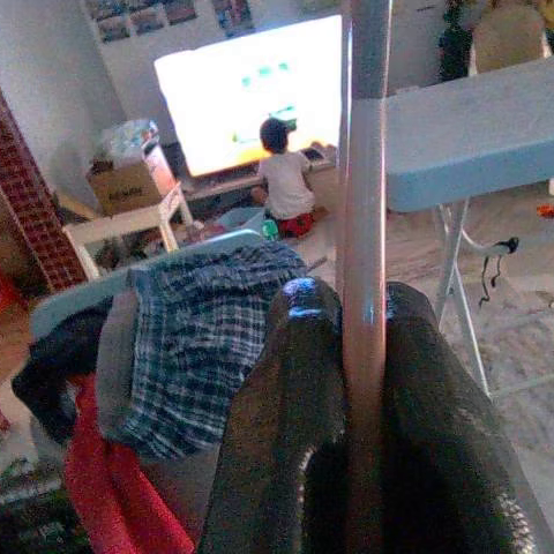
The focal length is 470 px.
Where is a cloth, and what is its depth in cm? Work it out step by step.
Position in the image: (126, 518)
Opposite edges: (73, 505), (139, 465)
Span in the image = √((139 - 73)² + (505 - 465)²) = 77 px
Actual span ≈ 6.9 cm
Depth = focal length · actual span / span in the image = 470 · 6.9 / 77 = 42.1 cm
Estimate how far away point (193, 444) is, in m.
0.368
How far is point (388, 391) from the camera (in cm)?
6.6
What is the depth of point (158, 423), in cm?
36.4
